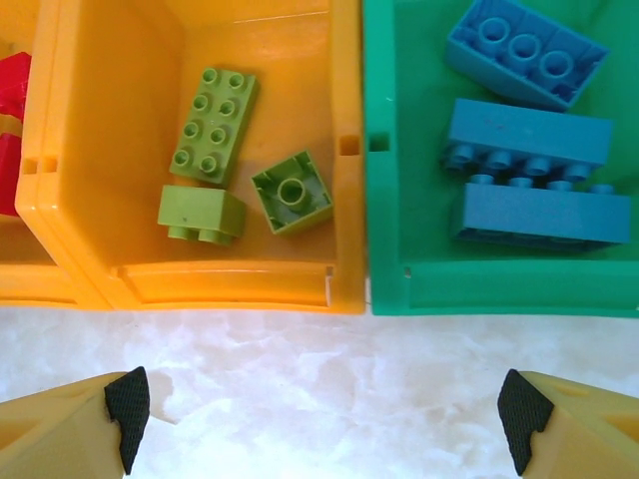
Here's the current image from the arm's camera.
- A lid slides in horizontally and hides the red lego located at (10, 142) only after hiding the blue brick located at (537, 64). From which side of the image does it enter: right or left?
Options: left | right
- right
- If the blue brick located at (537, 64) were shoved to the right across the picture, would it head toward the middle or the edge?
Options: the middle | the edge
- the edge
- To drag the red lego located at (10, 142) away from the centre of the photo, which way should it be pulled, right or left?
Options: left | right
- left
